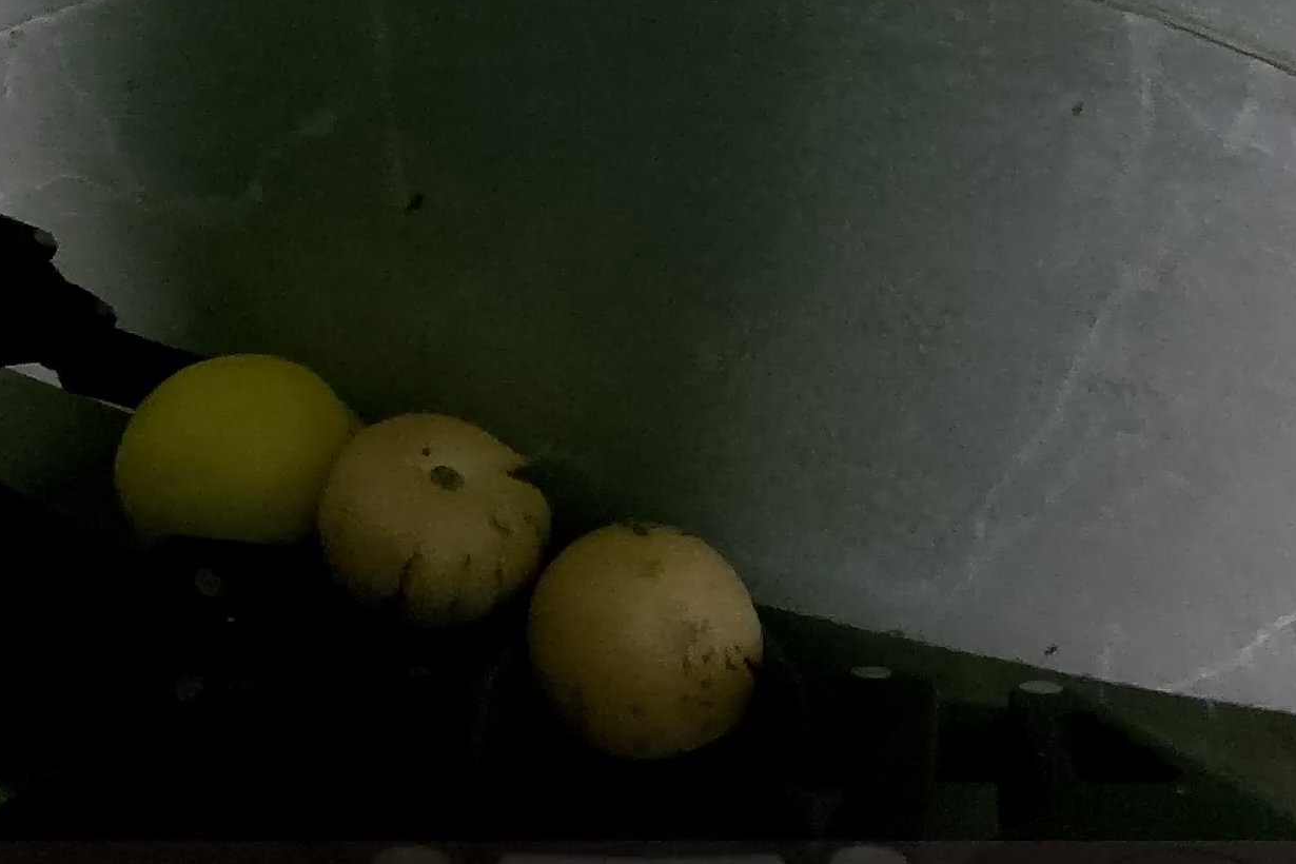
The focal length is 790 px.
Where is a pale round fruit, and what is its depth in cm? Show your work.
Position in the image: (642, 621)
Opposite edges: (591, 532), (698, 746)
Size in pixels = √((698 − 591)² + (746 − 532)²) = 239 px
Real size ≈ 4.1 cm
Depth = focal length × real size ÷ size in pixels = 790 × 4.1 ÷ 239 = 13.6 cm
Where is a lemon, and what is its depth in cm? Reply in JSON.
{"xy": [232, 449], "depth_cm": 14.2}
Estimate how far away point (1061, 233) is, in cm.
10.8
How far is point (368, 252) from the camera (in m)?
0.158
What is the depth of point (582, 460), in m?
0.183
